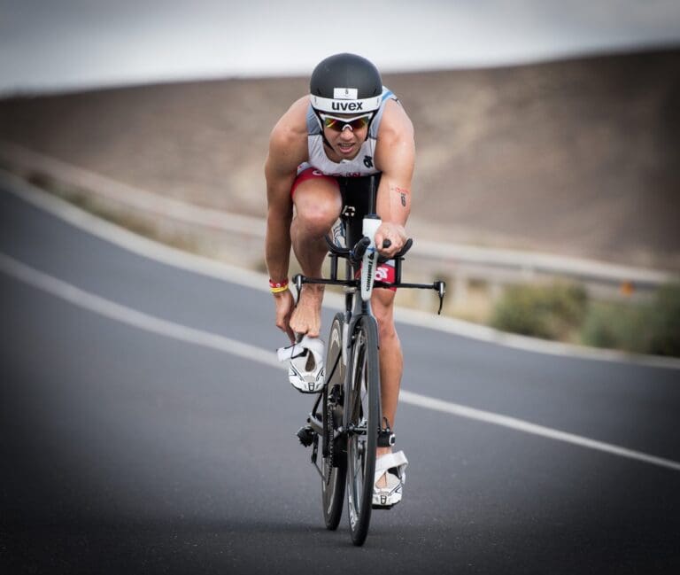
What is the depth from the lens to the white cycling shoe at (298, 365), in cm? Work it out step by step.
Opposite edges: (304, 336), (304, 393)
Actual size parallel to the image plane: about 30.9 cm
Size in the image = 393 - 336 = 57 px
Focal length: about 2890 px
Depth = focal length * actual size / size in the image = 2890 * 30.9 / 57 = 1566.7 cm
